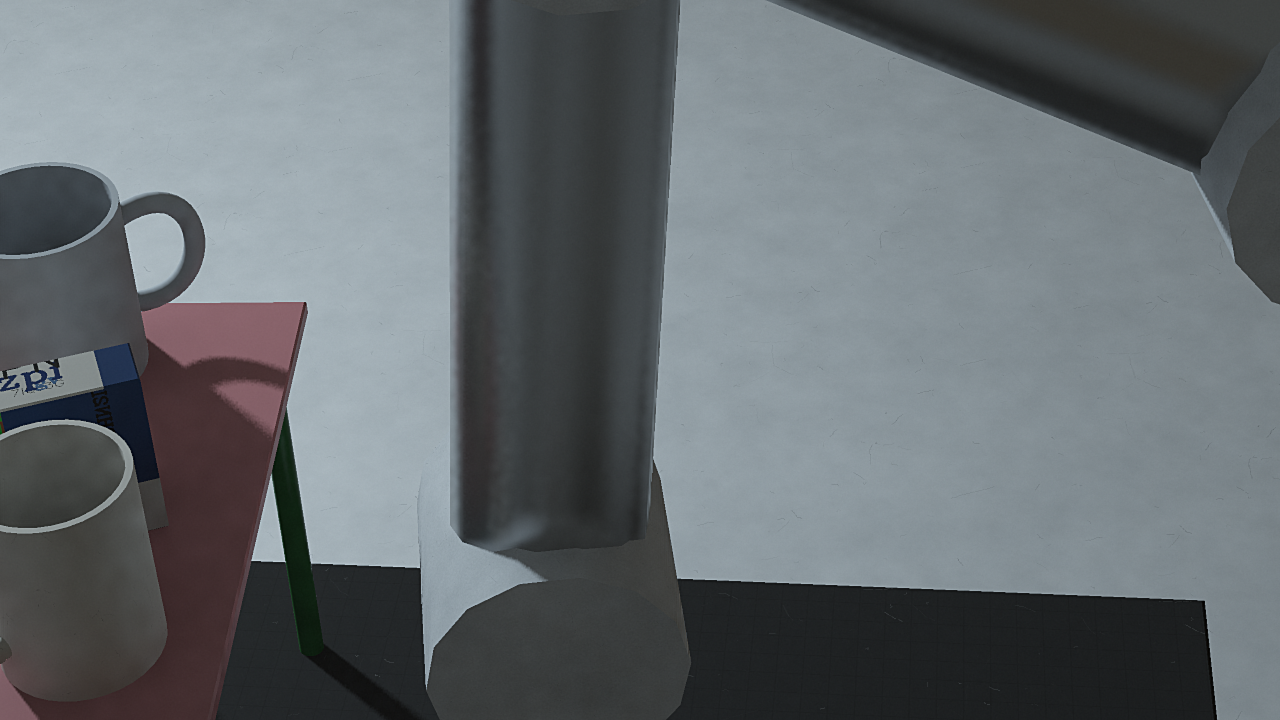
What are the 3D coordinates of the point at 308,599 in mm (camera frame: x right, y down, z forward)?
(-166, 120, 1284)

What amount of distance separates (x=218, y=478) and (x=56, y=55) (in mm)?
2101

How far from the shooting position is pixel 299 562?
1268 millimetres

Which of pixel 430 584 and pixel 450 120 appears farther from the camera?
pixel 430 584

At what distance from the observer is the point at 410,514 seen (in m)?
2.41

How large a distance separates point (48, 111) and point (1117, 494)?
4.443ft

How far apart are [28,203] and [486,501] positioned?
12.13 inches

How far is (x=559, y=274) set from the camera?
2.998 ft

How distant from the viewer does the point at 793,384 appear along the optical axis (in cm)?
254.4

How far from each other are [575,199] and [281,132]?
6.887 ft

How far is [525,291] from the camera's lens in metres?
0.92

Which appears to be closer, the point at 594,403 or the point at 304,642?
the point at 594,403

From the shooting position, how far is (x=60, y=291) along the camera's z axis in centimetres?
111.3

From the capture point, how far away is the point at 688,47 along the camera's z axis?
306.4 centimetres

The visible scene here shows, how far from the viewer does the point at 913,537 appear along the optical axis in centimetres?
235.9

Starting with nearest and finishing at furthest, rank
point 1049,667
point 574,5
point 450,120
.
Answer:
1. point 574,5
2. point 450,120
3. point 1049,667

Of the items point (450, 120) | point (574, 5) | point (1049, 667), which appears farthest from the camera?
point (1049, 667)

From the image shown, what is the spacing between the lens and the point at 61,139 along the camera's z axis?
116.27 inches

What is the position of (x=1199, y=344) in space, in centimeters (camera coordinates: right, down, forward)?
(56.0, -1.6, 257.1)

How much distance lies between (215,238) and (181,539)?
1.74m

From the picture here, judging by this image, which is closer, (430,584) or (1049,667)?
(430,584)

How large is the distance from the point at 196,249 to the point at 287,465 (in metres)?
0.12

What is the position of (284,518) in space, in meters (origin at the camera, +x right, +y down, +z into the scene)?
(-0.173, 0.077, 1.250)
